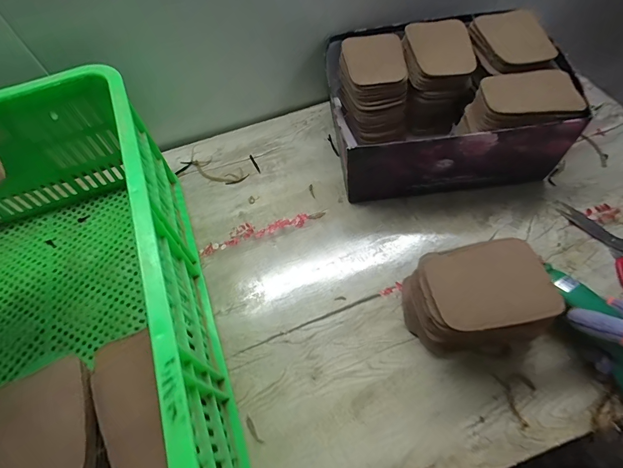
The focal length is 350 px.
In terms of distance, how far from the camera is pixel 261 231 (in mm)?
536

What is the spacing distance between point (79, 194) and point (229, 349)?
379 mm

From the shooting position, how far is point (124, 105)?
0.402 metres

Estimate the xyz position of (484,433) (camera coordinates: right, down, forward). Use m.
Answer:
(0.188, 0.216, 0.381)

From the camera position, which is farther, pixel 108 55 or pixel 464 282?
pixel 108 55

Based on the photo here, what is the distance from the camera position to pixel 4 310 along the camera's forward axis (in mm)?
493

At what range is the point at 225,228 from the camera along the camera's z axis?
54.5 centimetres

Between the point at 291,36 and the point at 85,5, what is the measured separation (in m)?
0.419

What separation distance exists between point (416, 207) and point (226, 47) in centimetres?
49.0

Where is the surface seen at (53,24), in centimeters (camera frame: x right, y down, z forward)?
(-50.3, -40.9, 68.6)

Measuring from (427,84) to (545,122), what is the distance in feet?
0.537

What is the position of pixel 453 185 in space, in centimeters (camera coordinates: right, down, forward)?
(21.2, -7.3, 52.7)

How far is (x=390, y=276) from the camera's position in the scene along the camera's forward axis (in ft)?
1.587

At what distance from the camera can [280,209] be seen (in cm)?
55.5

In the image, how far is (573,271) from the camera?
18.39 inches

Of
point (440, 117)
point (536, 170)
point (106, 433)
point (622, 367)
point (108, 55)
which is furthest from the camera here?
point (108, 55)

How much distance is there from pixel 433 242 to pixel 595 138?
1.112 ft

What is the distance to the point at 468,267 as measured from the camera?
0.381m

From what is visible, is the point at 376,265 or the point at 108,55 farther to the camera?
the point at 108,55

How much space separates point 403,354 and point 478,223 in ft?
0.746

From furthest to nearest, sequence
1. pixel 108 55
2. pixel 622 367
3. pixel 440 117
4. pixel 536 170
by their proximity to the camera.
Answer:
1. pixel 108 55
2. pixel 440 117
3. pixel 536 170
4. pixel 622 367

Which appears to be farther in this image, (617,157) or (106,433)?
(617,157)

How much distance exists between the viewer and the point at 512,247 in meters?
0.385
